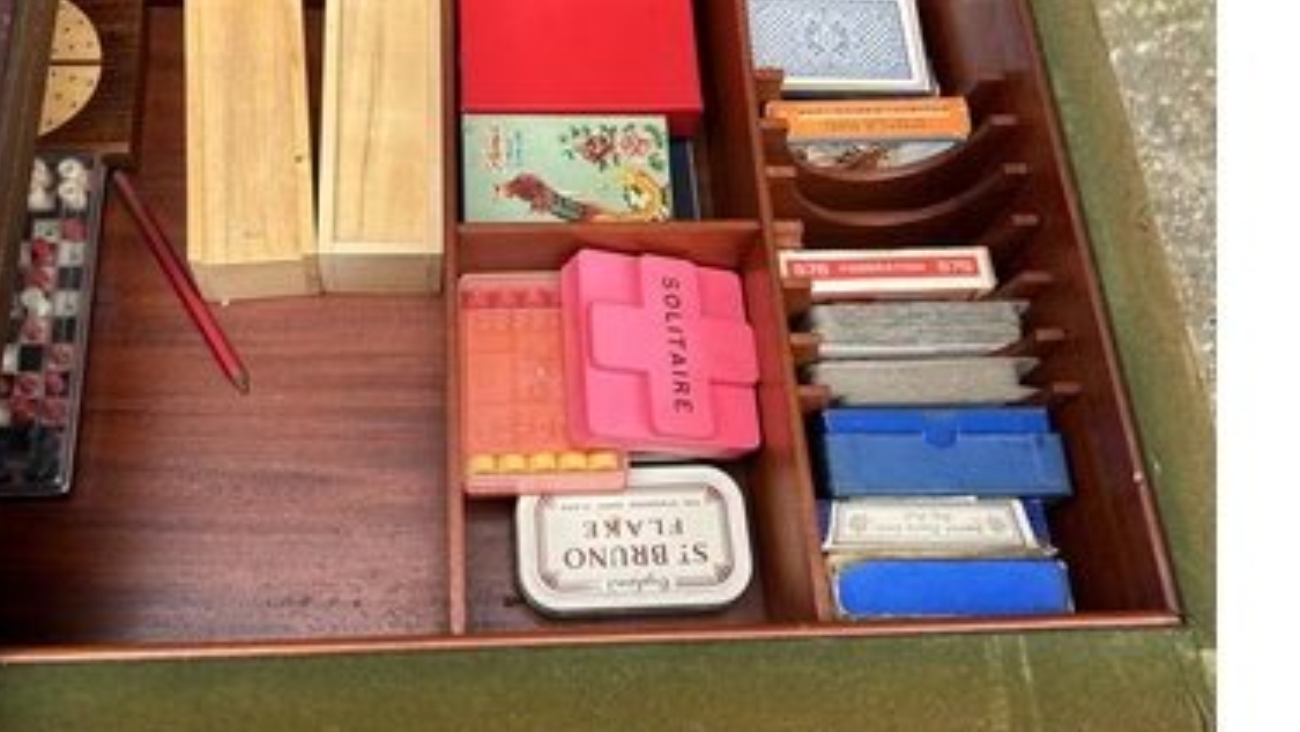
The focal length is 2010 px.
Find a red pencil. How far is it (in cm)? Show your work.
Position in the image: (182, 282)
Opposite edges: (112, 171), (247, 390)
Apparent size = sqrt((247 - 112)**2 + (390 - 171)**2) = 257 px
Real size ~ 11.0 cm
Distance from the camera = focal length * real size / apparent size = 2010 * 11.0 / 257 = 86.0 cm
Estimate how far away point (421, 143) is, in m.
0.866
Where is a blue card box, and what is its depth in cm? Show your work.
Position in the image: (941, 452)
Opposite edges: (812, 449), (1066, 456)
Apparent size = sqrt((1066 - 812)**2 + (456 - 449)**2) = 254 px
Real size ~ 10.4 cm
Distance from the camera = focal length * real size / apparent size = 2010 * 10.4 / 254 = 82.3 cm
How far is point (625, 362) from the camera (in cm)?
81.1
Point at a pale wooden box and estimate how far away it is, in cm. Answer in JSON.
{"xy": [247, 130], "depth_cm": 86.3}
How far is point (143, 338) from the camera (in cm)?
85.4
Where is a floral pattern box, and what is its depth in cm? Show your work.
Position in the image: (566, 168)
Opposite edges: (462, 168), (670, 171)
Apparent size = sqrt((670 - 462)**2 + (171 - 168)**2) = 208 px
Real size ~ 9.1 cm
Distance from the camera = focal length * real size / apparent size = 2010 * 9.1 / 208 = 87.9 cm
